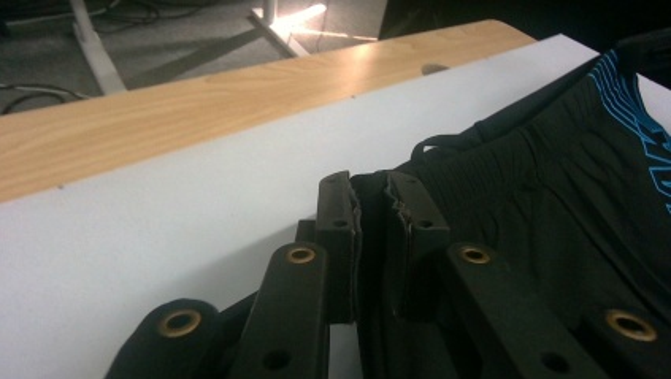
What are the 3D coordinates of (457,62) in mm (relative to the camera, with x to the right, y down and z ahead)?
(146, -151, 410)

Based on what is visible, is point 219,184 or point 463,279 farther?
point 219,184

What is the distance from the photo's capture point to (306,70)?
1.089ft

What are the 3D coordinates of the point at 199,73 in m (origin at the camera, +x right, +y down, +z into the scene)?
(-0.522, -0.443, 1.313)

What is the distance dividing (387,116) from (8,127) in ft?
0.84

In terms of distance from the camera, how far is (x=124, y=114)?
0.808ft

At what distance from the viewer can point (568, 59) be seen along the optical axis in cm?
42.6

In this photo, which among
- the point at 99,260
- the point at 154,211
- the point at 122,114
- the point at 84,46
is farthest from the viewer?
the point at 84,46

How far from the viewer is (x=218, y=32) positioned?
5.031ft

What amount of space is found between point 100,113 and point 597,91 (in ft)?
1.25

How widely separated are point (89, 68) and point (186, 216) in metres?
1.37

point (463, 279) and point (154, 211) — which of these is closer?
point (463, 279)

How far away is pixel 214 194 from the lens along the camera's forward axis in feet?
0.62

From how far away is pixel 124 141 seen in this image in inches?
9.04

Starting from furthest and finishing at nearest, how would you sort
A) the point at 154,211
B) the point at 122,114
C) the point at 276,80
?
the point at 276,80 → the point at 122,114 → the point at 154,211

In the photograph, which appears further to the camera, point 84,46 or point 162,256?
point 84,46

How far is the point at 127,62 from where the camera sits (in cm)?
127.0

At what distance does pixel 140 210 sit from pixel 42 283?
4.9 centimetres

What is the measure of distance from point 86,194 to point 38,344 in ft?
0.24

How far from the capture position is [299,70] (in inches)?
12.97

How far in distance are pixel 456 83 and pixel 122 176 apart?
28.8 cm

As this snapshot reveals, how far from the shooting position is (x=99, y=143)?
22.5 cm

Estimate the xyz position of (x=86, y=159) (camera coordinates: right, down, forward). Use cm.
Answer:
(-15.7, -1.9, 21.4)
